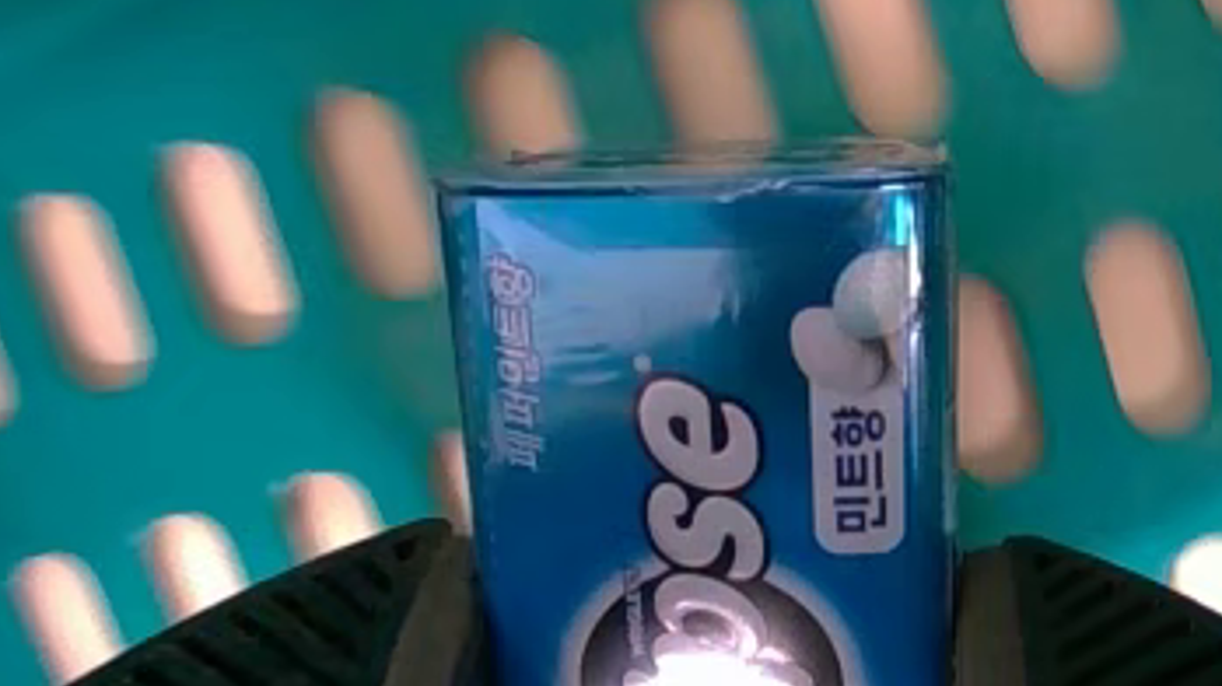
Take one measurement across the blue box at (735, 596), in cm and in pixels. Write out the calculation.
Actual span ≈ 3.7 cm
Endpoints: (488, 607), (949, 587)
Apparent span = √((949 − 488)² + (607 − 587)²) = 461 px
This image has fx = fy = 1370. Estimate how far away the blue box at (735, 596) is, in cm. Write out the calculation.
Distance from the camera = focal length × actual span ÷ apparent span = 1370 × 3.7 ÷ 461 = 11.0 cm
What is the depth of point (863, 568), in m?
0.11
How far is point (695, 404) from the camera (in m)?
0.10
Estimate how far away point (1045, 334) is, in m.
0.15
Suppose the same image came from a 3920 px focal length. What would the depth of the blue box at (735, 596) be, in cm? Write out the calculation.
Distance from the camera = focal length × actual span ÷ apparent span = 3920 × 3.7 ÷ 461 = 31.5 cm
